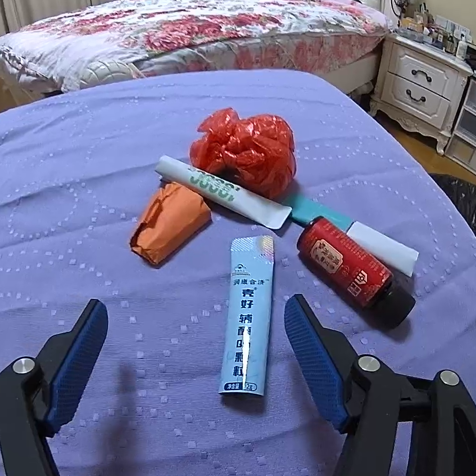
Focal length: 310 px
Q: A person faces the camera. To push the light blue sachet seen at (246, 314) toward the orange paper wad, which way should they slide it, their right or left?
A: right
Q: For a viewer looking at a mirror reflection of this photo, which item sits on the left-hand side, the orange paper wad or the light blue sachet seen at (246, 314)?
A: the light blue sachet
